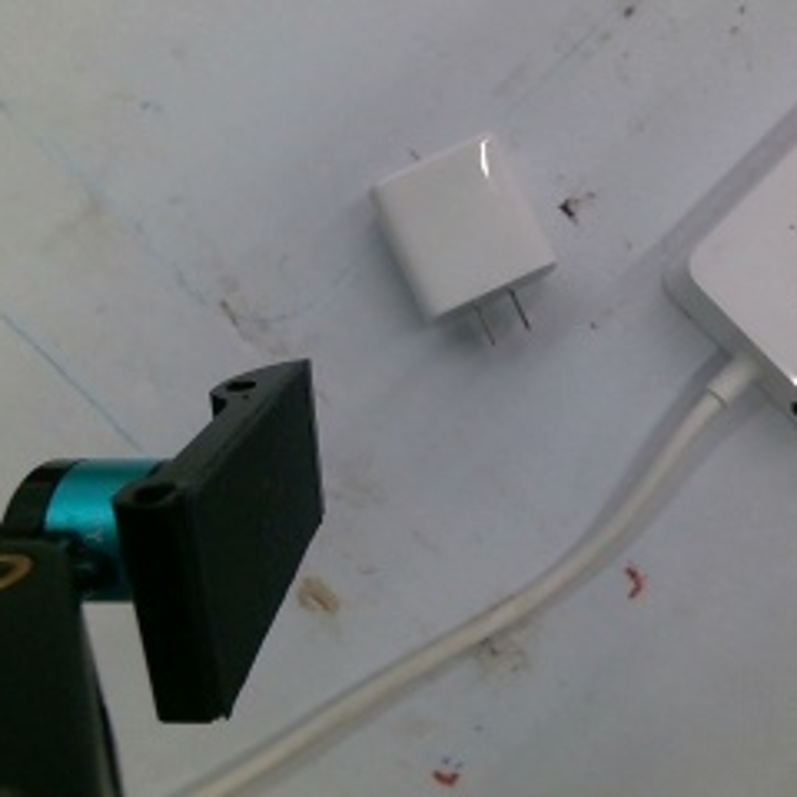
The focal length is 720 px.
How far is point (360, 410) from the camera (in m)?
0.257
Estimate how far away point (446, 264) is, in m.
0.234
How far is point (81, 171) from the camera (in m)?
0.254
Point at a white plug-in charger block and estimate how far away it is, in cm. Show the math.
Location: (469, 247)
Edge pixels: (428, 157), (492, 292)
Size in the image = √((492 - 428)² + (292 - 157)²) = 149 px
True size ≈ 4.9 cm
Distance = focal length × true size / size in the image = 720 × 4.9 / 149 = 23.7 cm
